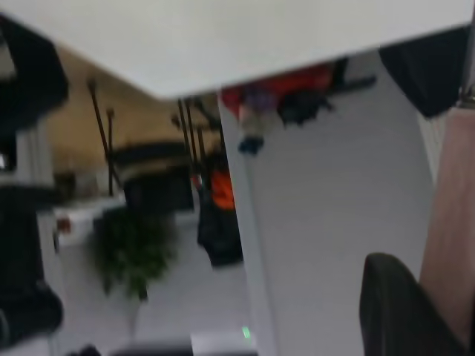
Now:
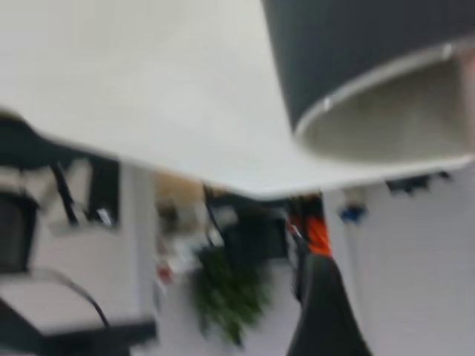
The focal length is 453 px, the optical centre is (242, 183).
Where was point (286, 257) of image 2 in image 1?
[191, 209]
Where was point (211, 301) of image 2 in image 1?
[115, 261]
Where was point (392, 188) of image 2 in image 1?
[286, 121]
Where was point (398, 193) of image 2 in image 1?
[291, 126]
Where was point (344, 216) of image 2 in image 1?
[243, 148]
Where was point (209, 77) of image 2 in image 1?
out of view
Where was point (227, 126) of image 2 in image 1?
out of view
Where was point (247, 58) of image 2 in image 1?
out of view
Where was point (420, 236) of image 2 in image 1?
[310, 164]
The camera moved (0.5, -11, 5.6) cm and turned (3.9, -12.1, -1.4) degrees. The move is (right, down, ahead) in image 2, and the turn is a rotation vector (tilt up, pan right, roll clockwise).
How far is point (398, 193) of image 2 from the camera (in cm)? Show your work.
Same point in image 1: (291, 126)
Lens distortion: small
Without the rotation = (291, 126) rotated by (-3.9, 12.1, 1.4) degrees = (392, 158)
Parallax in y = 158 - 193 = -35 px
Pixels from centre = 158 - 183 = -25 px
Depth = (focal length * move down - pixels from centre * move ahead) / parallax = (453 * (-11) - (-25) * 5.6) / (-35) = (-4983 - (-140)) / (-35) = -4843 / (-35) = 138.4 cm
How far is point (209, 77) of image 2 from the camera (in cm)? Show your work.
Same point in image 1: out of view, so can't triangulate
Estimated depth ~ 29.1 cm
